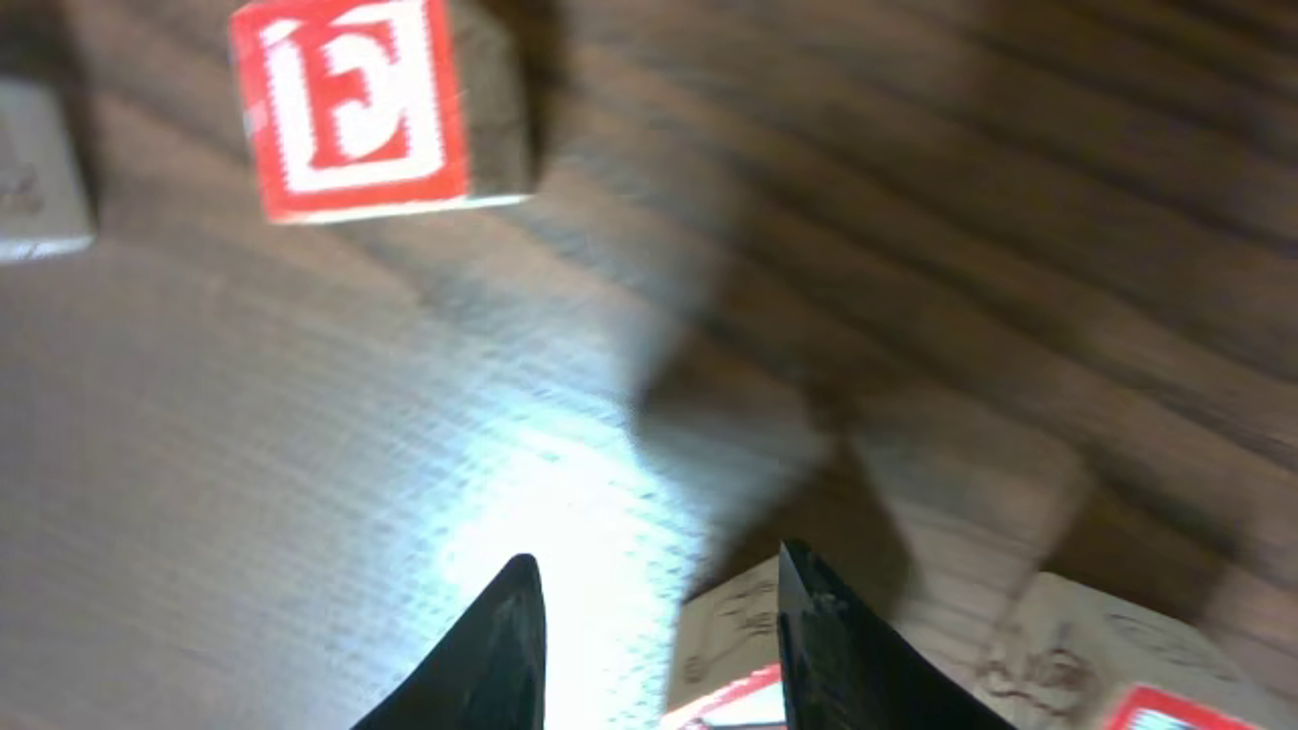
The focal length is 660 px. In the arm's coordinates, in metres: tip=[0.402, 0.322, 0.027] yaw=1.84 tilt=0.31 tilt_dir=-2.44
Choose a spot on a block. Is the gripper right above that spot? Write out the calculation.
Block: at (47, 230)
Where the gripper would land: (666, 518)
Error right in the image ≈ -0.116 m
Error up in the image ≈ 0.055 m
Image right, in the arm's axes = (cos(yaw), sin(yaw)) = (cos(1.84), sin(1.84)) = (-0.266, 0.964)
Image up, in the arm's axes = (-sin(yaw), cos(yaw)) = (-0.964, -0.266)
Move = error right × image right + error up × image up = -0.116 × (-0.266, 0.964) + 0.055 × (-0.964, -0.266) = (-0.022, -0.126) m
Target = tip + move = (0.402, 0.322) + (-0.022, -0.126) = (0.380, 0.196) m
Length of the move = √((-0.022)² + (-0.126)²) = 0.128 m
Lined up (within 0.02 m)? 0.128 ≥ 0.02, so no
